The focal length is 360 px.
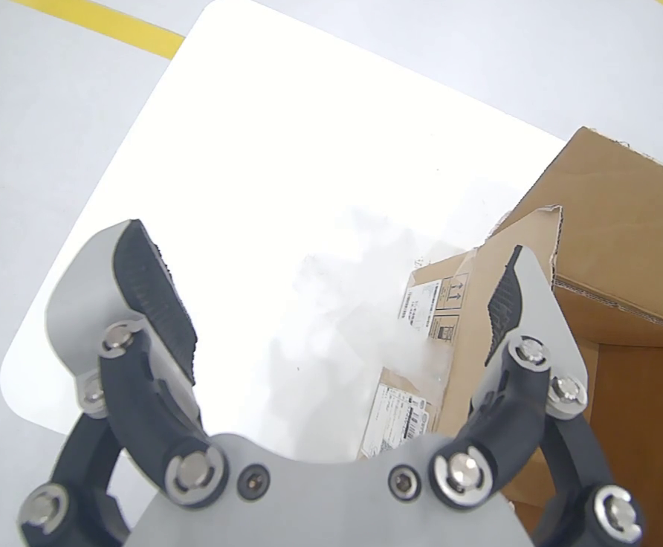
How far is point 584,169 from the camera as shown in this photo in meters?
0.243

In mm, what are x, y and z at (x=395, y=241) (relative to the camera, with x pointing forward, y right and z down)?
(467, 84, -42)

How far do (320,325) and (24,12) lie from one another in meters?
1.404

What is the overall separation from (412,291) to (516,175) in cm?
25.5

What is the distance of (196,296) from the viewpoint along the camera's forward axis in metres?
0.414

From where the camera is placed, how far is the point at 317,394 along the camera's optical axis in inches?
16.91

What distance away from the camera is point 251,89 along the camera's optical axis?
451 mm

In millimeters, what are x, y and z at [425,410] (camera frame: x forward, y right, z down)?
(310, 79, 115)

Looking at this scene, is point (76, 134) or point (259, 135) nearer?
point (259, 135)

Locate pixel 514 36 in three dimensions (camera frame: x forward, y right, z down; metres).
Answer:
(1.351, 0.771, -0.986)

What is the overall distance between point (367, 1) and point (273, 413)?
1452mm

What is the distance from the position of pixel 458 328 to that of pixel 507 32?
160.5cm

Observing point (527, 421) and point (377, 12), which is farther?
point (377, 12)

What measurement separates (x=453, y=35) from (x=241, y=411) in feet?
4.967

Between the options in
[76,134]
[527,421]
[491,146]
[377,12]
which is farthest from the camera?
[377,12]

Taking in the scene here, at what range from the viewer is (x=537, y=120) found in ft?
4.333

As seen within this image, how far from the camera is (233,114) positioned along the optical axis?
44.3cm

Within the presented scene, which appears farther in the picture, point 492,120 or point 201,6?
point 201,6

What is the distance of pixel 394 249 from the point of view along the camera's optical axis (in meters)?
0.467

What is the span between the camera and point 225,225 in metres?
0.428

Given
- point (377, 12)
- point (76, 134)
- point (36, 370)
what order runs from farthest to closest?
point (377, 12) > point (76, 134) > point (36, 370)

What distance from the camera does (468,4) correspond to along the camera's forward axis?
52.00 inches

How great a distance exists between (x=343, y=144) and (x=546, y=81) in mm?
1390
